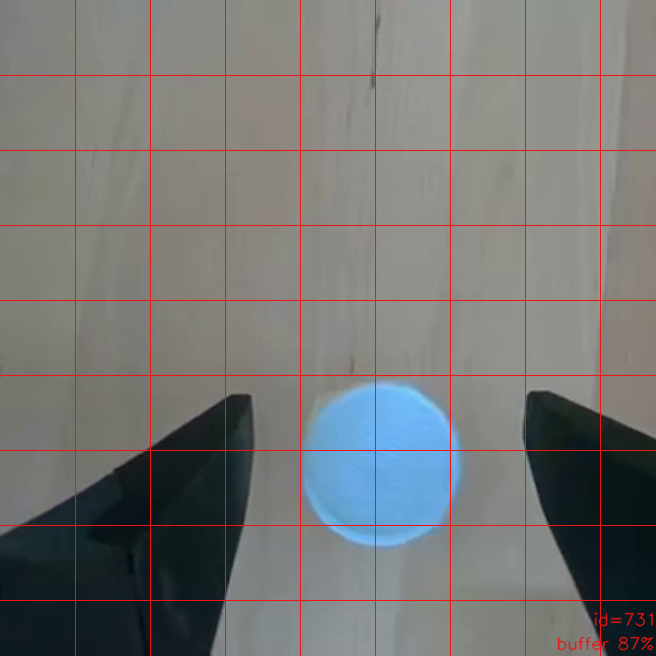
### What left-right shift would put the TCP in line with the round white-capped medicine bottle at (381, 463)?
left 0.4 cm

